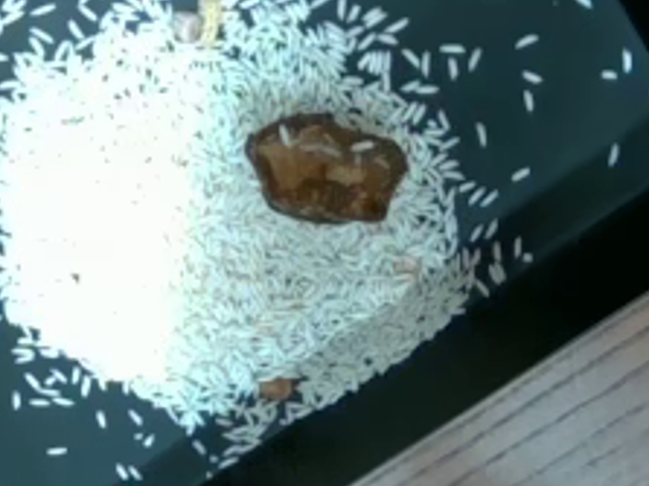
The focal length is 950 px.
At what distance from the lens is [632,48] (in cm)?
28.4

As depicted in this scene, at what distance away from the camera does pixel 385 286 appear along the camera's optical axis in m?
0.297

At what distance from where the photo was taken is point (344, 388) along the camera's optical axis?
1.006 ft

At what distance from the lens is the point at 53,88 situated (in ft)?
0.912

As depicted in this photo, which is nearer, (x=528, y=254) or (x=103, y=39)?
(x=103, y=39)

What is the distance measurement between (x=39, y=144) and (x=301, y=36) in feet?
0.274

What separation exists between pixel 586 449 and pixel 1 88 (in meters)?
0.221

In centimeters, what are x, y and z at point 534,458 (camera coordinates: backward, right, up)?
(-32.0, 7.2, -7.4)

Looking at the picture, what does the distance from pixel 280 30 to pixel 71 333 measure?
0.374ft

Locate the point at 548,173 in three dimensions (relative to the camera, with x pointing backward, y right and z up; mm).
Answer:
(-291, 67, 20)

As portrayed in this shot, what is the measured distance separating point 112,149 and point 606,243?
0.152 meters

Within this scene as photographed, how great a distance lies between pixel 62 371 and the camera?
0.990 ft

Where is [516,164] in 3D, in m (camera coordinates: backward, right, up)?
(-0.290, 0.058, 0.023)

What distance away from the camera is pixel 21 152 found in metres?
0.282

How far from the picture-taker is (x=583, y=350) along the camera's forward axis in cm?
31.0

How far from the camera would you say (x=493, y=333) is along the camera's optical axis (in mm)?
294

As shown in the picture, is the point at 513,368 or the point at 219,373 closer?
the point at 513,368

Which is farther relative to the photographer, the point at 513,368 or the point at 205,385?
the point at 205,385

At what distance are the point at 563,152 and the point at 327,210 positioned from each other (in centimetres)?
7.7

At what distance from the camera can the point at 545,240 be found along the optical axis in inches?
11.69

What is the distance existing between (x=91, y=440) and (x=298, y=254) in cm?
9.5
